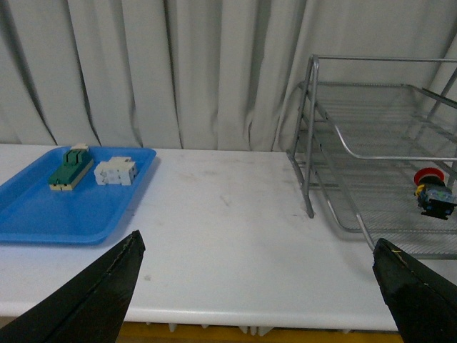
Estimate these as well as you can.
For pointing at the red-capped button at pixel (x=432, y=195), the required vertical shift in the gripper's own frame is down.
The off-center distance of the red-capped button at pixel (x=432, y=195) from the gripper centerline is 27 cm right.
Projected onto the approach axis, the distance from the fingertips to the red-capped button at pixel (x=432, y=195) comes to 24 cm.
